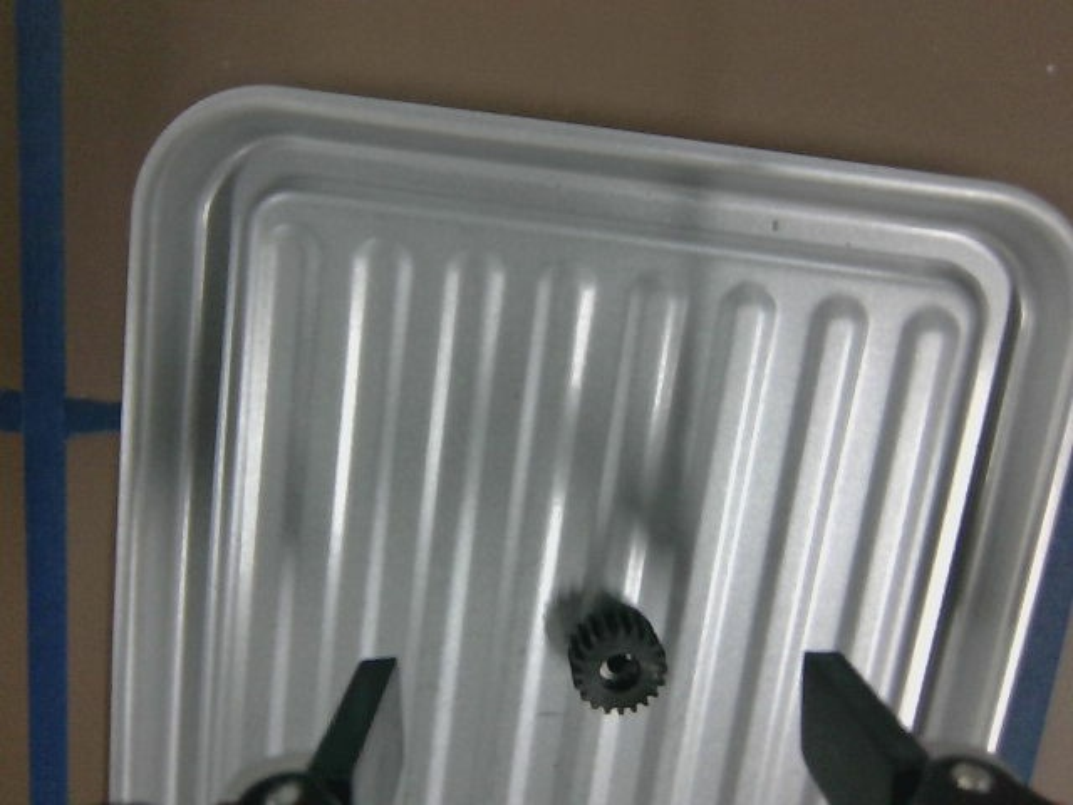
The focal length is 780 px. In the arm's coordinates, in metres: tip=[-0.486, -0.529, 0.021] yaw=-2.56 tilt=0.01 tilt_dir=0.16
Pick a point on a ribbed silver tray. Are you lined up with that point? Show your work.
Ribbed silver tray: pixel (186, 336)
Spot straight below the gripper: (594, 660)
Gap right in the image ≈ -0.087 m
Gap up in the image ≈ 0.073 m
Image right, in the arm's axes = (cos(yaw), sin(yaw)) = (cos(-2.56), sin(-2.56)) = (-0.836, -0.549)
Image up, in the arm's axes = (-sin(yaw), cos(yaw)) = (0.549, -0.836)
Move = gap right * image right + gap up * image up = -0.087 * (-0.836, -0.549) + 0.073 * (0.549, -0.836) = (0.113, -0.013) m
Goal = tip + move = (-0.486, -0.529) + (0.113, -0.013) = (-0.373, -0.542) m
Length of the move = sqrt(0.113^2 + (-0.013)^2) = 0.114 m
Lined up (within 0.02 m)? 0.114 >= 0.02, so no
